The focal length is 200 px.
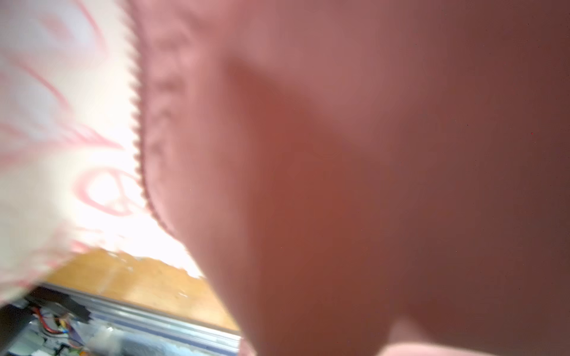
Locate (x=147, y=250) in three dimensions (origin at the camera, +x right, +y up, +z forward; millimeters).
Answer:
(-89, -43, 124)

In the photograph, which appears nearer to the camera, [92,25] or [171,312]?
[92,25]

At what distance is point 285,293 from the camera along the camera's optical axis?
80 mm

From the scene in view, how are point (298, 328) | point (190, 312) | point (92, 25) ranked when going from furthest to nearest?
1. point (190, 312)
2. point (298, 328)
3. point (92, 25)

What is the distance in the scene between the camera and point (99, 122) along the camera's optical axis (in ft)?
0.235

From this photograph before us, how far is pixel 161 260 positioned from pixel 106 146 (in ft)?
0.277

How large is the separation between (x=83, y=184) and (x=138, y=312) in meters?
0.214

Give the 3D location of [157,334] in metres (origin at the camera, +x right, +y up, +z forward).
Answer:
(-0.168, -0.187, 0.252)

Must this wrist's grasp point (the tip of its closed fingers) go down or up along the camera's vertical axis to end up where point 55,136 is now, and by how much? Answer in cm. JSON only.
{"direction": "up", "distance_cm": 6.4}

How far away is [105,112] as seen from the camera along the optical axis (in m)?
0.069

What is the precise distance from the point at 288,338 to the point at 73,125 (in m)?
0.102

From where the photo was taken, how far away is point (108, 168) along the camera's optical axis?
0.082m

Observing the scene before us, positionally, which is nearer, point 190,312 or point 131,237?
point 131,237

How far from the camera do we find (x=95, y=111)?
0.069 metres

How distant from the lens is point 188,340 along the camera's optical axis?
0.796 feet

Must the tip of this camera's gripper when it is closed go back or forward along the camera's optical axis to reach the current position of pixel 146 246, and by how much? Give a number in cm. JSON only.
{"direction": "forward", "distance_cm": 2.6}

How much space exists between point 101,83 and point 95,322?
0.375 metres

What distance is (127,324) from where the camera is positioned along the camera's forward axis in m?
0.258

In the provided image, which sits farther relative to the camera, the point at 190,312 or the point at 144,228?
the point at 190,312

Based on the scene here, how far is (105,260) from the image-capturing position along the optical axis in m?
0.161

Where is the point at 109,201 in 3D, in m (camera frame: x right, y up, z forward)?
(-0.085, -0.011, 0.094)

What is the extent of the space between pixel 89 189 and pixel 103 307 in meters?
0.256

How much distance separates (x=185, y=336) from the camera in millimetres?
236

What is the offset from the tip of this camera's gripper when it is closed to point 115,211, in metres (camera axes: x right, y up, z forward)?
(-0.085, 0.034, 0.004)

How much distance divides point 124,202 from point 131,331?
28.8 centimetres

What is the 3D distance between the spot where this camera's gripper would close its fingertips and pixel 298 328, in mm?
18

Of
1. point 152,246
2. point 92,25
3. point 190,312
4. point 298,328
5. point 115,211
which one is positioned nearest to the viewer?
point 92,25
